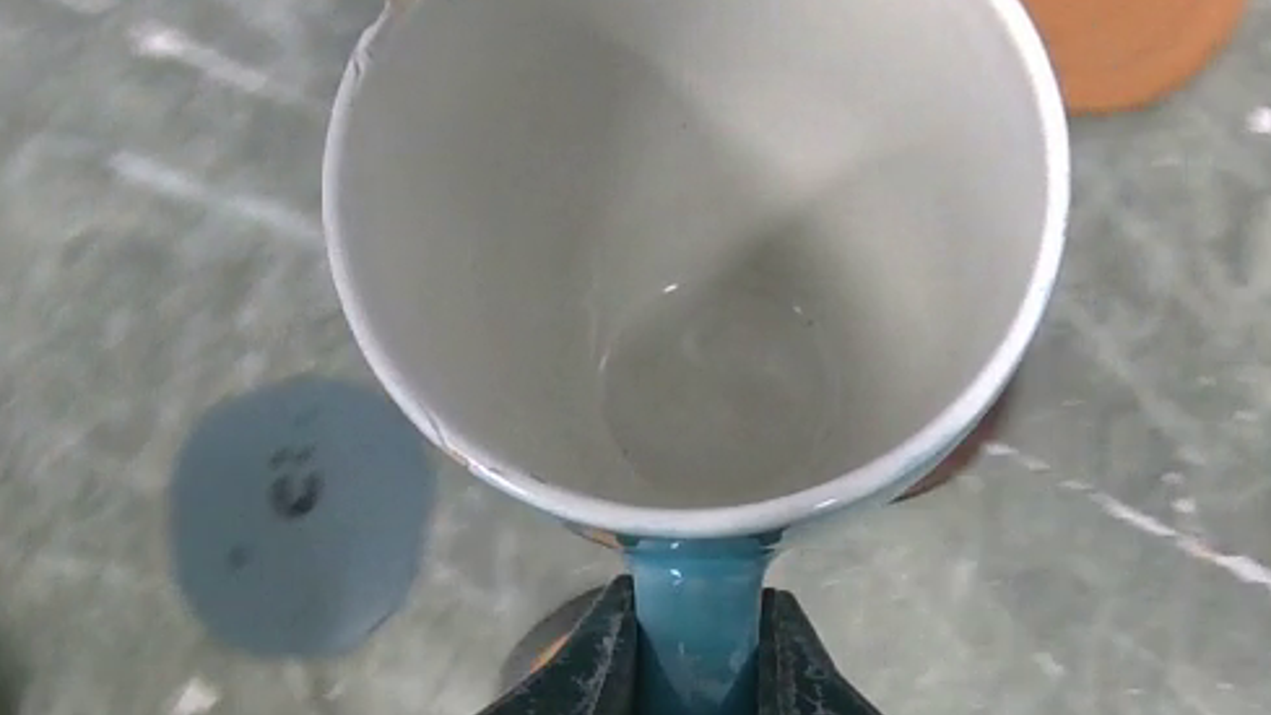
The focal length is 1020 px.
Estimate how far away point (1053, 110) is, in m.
0.111
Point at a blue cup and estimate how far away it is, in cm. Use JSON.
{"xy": [710, 204], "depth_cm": 16.2}
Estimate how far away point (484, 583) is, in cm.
30.7
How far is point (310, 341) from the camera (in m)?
0.313
